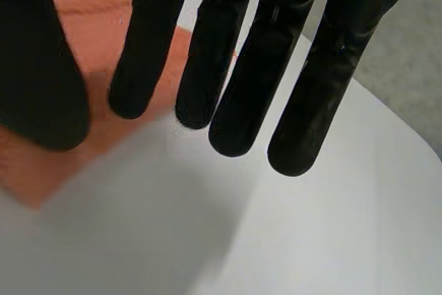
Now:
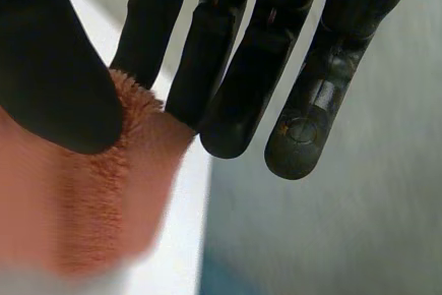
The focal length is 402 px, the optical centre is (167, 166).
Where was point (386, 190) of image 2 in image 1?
out of view
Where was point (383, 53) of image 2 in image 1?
out of view
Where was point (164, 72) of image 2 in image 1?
[377, 100]
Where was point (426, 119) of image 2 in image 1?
out of view
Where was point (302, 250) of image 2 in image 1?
out of view
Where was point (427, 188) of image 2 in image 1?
out of view
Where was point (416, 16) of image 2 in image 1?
out of view
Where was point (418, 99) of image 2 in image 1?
out of view
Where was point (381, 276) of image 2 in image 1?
out of view
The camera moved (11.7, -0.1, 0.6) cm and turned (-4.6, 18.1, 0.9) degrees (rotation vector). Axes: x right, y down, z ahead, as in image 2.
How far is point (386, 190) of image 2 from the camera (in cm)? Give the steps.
Same point in image 1: out of view, so can't triangulate
Depth by eye ≈ 73.4 cm
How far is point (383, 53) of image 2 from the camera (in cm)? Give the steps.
Same point in image 1: out of view, so can't triangulate
Depth by eye ≈ 58.7 cm
